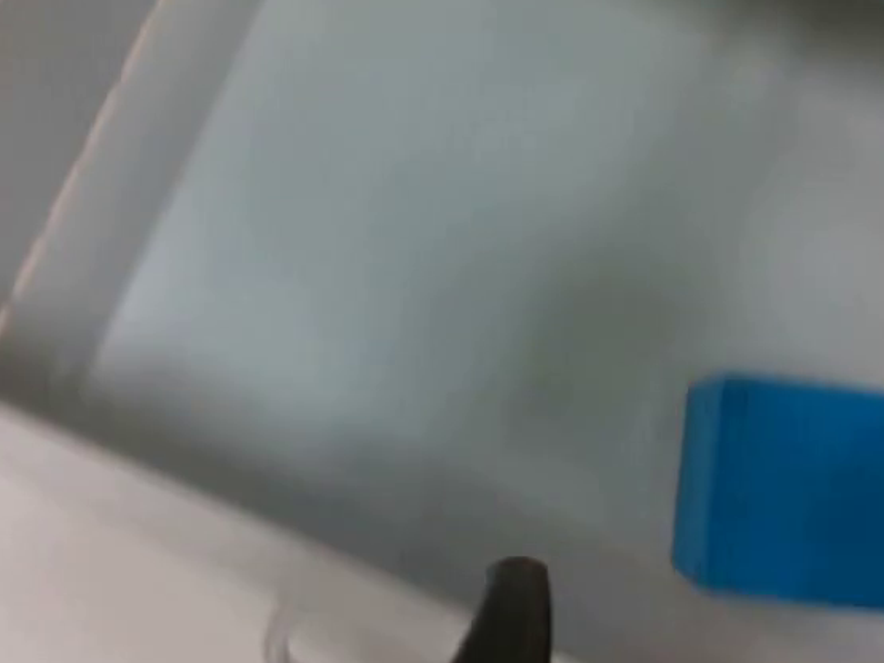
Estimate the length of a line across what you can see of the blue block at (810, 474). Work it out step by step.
Actual size ≈ 5.0 cm
Opposite edges: (798, 602), (820, 383)
Size in the image = √((820 − 798)² + (602 − 383)²) = 220 px
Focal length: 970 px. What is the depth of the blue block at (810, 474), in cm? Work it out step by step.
Depth = focal length × actual size ÷ size in the image = 970 × 5.0 ÷ 220 = 22.0 cm
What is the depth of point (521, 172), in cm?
28.6
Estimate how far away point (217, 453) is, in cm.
27.0
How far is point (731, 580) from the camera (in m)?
0.218
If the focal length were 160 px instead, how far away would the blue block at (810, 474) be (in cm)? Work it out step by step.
Depth = focal length × actual size ÷ size in the image = 160 × 5.0 ÷ 220 = 3.6 cm
